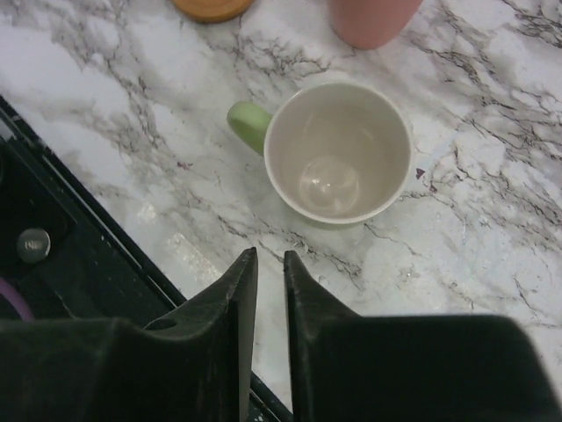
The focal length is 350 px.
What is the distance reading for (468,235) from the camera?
0.895 feet

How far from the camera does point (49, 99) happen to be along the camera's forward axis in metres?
0.318

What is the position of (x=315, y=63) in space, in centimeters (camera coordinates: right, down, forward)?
(2.8, -13.2, 30.3)

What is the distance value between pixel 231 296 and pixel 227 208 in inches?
7.96

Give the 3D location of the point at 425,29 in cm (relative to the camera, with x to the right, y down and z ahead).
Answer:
(12.4, -16.2, 29.9)

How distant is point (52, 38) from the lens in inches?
12.87

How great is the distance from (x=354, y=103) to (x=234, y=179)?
12.7cm

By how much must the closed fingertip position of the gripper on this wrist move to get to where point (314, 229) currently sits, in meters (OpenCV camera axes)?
(0.031, -0.006, 0.134)

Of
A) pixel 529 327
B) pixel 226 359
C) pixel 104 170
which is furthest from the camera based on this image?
pixel 104 170

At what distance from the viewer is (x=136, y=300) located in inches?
11.24

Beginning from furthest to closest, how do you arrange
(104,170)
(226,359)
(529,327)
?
(104,170), (529,327), (226,359)

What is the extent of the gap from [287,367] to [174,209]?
159 millimetres

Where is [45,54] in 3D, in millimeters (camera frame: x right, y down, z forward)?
(-228, -151, 325)

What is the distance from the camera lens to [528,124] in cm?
28.1

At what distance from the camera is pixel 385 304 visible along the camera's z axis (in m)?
0.271

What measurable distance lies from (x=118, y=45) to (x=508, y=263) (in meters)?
0.389

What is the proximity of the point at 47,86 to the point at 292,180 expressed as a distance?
9.90 inches

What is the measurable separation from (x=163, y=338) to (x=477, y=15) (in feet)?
1.205

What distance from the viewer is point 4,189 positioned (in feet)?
0.998

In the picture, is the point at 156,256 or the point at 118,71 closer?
the point at 156,256

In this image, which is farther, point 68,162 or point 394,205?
point 68,162

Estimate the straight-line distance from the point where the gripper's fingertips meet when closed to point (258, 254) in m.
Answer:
0.136

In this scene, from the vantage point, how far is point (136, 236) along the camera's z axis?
0.294m

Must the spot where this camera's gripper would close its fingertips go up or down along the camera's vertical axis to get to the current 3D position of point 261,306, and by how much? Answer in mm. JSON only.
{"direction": "down", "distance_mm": 55}

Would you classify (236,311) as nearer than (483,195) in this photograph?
Yes

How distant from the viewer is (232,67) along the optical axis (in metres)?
0.308

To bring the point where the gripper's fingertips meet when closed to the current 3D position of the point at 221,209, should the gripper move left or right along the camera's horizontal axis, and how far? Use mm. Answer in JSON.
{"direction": "left", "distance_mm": 47}
